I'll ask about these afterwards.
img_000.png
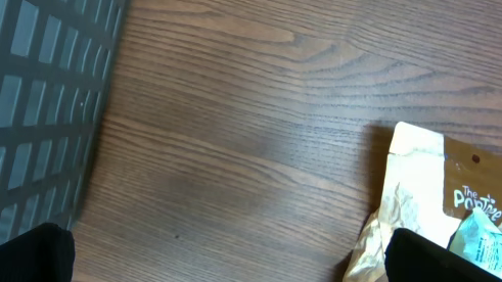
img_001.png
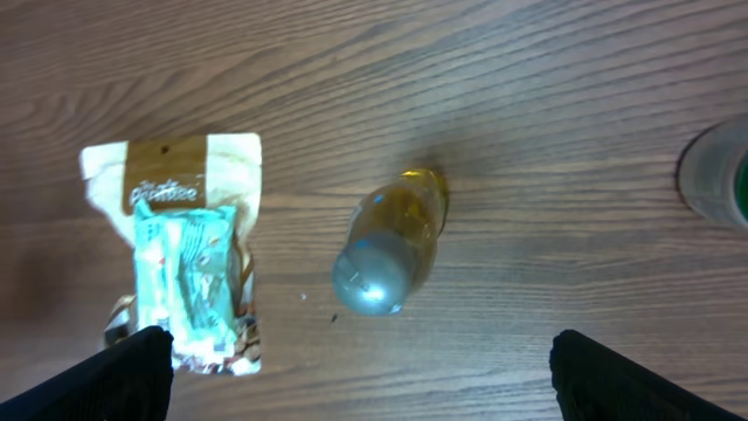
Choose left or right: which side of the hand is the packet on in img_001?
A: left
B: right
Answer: A
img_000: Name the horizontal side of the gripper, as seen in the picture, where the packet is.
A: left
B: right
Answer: B
